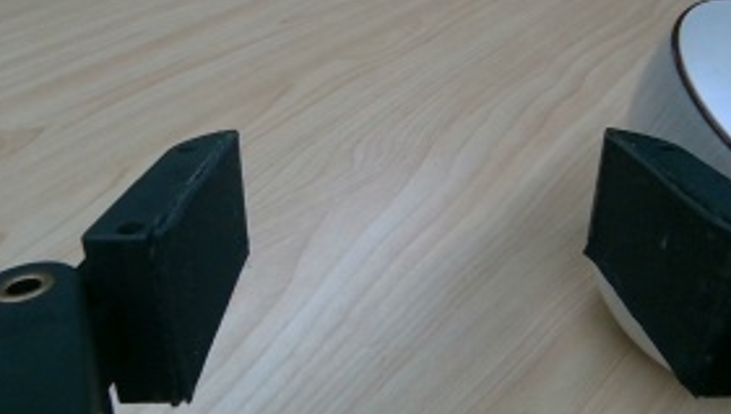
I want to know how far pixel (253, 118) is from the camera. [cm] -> 33.8 cm
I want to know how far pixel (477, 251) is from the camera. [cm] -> 27.7 cm
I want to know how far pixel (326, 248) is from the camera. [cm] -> 27.6 cm
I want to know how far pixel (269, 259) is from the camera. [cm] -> 27.1 cm
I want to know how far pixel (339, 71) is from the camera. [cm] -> 37.2 cm
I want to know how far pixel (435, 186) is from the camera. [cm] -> 30.6 cm
